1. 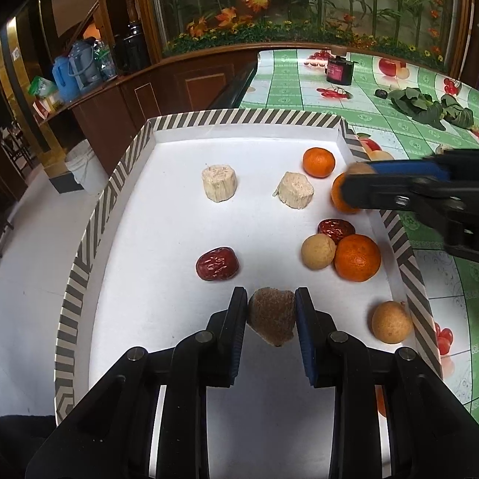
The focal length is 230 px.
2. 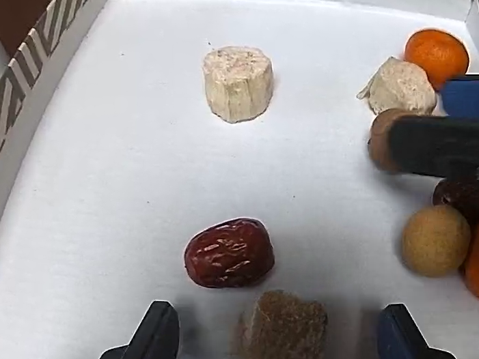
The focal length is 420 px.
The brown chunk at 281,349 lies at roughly 11 centimeters from the camera.
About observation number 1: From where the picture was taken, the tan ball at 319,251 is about 14 centimeters away.
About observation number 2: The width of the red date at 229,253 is 3 centimeters.
